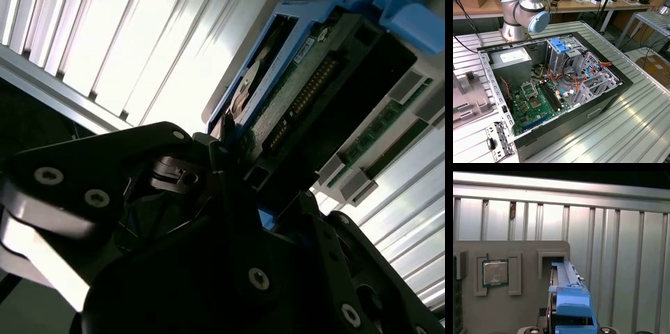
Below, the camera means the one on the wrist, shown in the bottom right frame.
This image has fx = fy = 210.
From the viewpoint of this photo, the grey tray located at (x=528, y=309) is 29.5 cm away.
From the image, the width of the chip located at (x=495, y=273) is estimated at 3.4 cm.
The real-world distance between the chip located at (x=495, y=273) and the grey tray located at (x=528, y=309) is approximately 7.0 cm.
